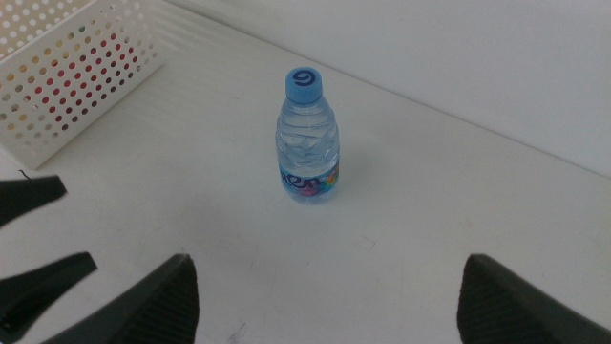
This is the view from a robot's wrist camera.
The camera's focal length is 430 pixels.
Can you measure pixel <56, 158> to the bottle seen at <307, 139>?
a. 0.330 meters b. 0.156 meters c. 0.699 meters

a.

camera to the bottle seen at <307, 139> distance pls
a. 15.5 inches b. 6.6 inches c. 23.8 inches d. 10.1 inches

a.

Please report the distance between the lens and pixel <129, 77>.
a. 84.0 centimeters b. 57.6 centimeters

b.

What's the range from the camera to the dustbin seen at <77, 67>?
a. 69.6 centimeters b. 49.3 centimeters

b.

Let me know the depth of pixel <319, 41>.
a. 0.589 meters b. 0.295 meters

a.

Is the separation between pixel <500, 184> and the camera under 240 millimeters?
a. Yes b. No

b.

